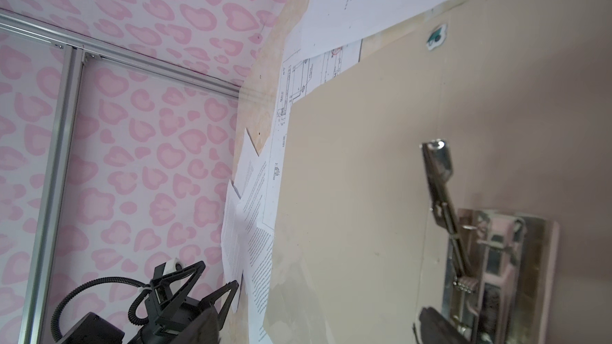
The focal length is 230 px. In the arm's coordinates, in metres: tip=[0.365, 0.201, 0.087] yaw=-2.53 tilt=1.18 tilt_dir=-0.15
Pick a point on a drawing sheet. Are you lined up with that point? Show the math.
Drawing sheet: at (352, 9)
Going straight down, the gripper lands at: (428, 301)
Offset right in the image ~ -0.049 m
Offset up in the image ~ 0.236 m
Image right, in the arm's axes = (cos(yaw), sin(yaw)) = (cos(-2.53), sin(-2.53)) = (-0.819, -0.574)
Image up, in the arm's axes = (-sin(yaw), cos(yaw)) = (0.574, -0.819)
Move = offset right * image right + offset up * image up = -0.049 * (-0.819, -0.574) + 0.236 * (0.574, -0.819) = (0.176, -0.165) m
Target = tip + move = (0.365, 0.201) + (0.176, -0.165) = (0.541, 0.036) m
Distance to move = sqrt(0.176**2 + (-0.165)**2) = 0.241 m
Lined up (within 0.02 m)? 0.241 >= 0.02, so no
